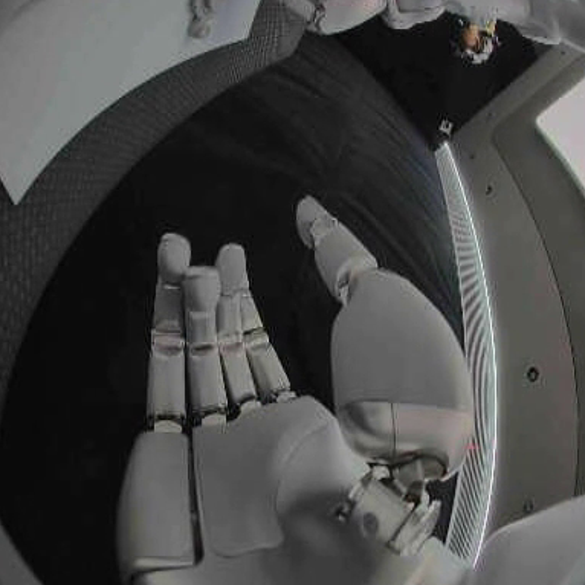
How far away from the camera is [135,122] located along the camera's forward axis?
6.58 inches

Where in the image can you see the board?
[87,52]

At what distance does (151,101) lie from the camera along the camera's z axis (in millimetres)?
172

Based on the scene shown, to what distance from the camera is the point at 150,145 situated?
0.742 ft

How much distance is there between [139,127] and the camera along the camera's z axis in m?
0.180

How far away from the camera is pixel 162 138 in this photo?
0.244 metres
